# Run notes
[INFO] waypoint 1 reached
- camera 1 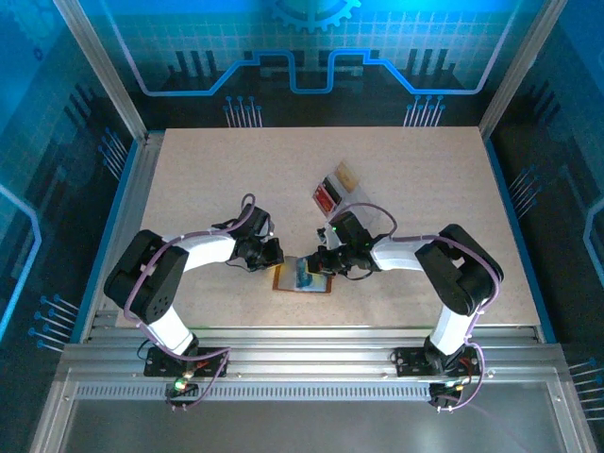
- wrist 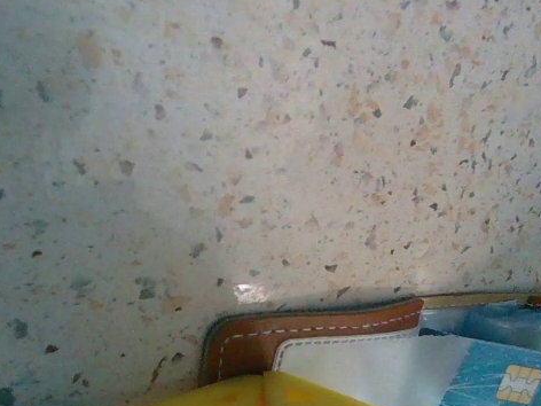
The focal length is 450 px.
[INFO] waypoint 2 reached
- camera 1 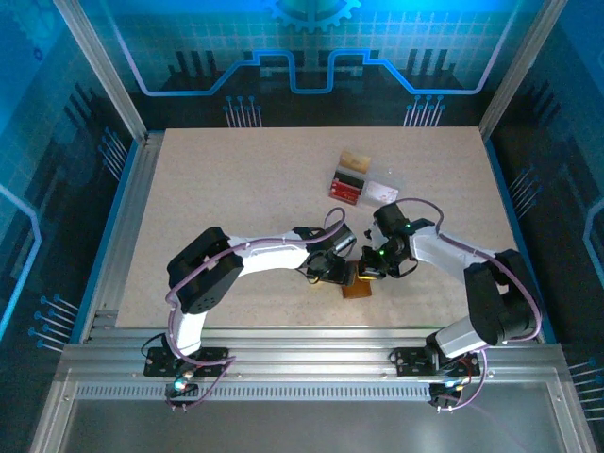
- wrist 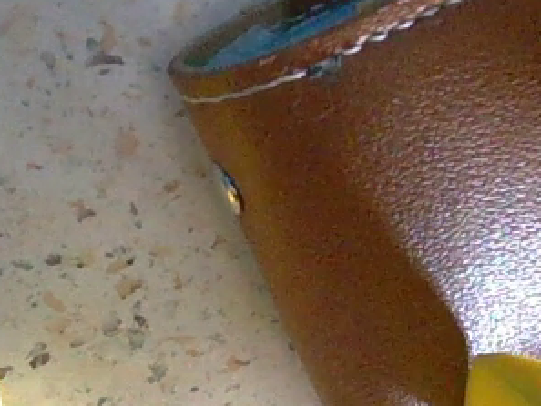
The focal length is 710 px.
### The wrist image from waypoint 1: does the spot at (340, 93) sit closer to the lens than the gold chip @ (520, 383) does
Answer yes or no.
Yes.

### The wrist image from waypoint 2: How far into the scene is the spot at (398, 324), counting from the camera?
8.8 centimetres.

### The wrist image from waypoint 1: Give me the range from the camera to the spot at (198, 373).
8.4 centimetres.

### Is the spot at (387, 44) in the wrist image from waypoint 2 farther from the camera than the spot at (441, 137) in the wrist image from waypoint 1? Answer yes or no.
No.

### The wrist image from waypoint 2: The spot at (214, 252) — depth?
9.5 centimetres.

